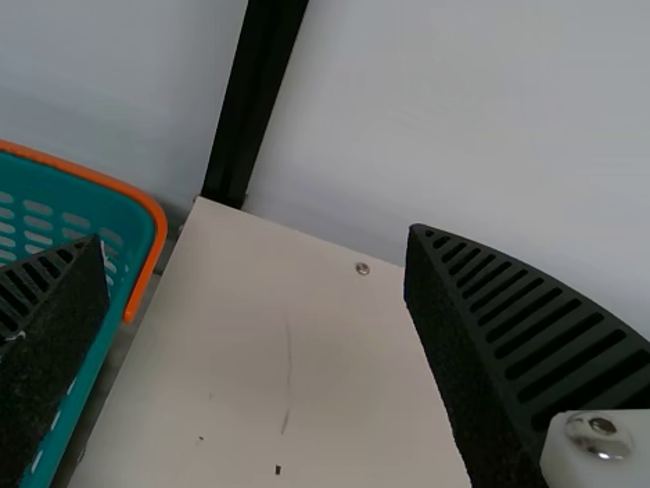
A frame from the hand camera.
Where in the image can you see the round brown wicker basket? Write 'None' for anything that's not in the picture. None
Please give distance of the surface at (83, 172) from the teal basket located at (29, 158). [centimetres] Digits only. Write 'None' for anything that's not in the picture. 4.7
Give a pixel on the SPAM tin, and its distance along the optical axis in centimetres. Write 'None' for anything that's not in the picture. None
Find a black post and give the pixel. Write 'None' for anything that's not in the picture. (269, 43)
